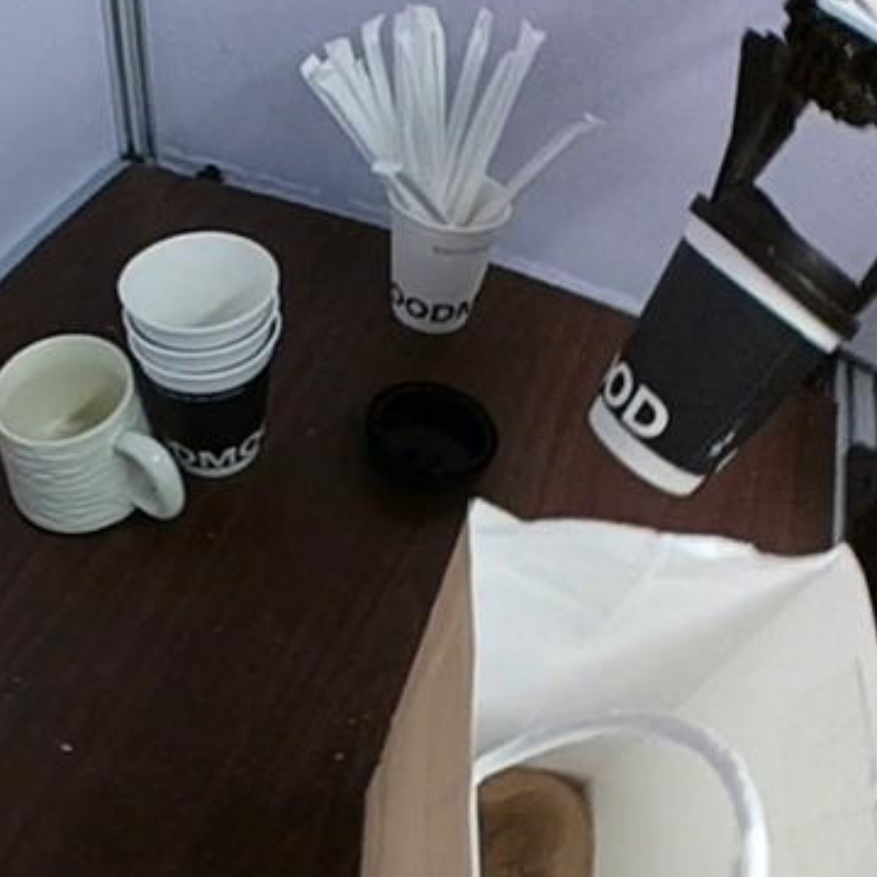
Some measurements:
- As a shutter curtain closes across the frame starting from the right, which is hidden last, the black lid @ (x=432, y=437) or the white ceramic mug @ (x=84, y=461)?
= the white ceramic mug
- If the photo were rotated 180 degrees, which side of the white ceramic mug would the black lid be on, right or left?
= left
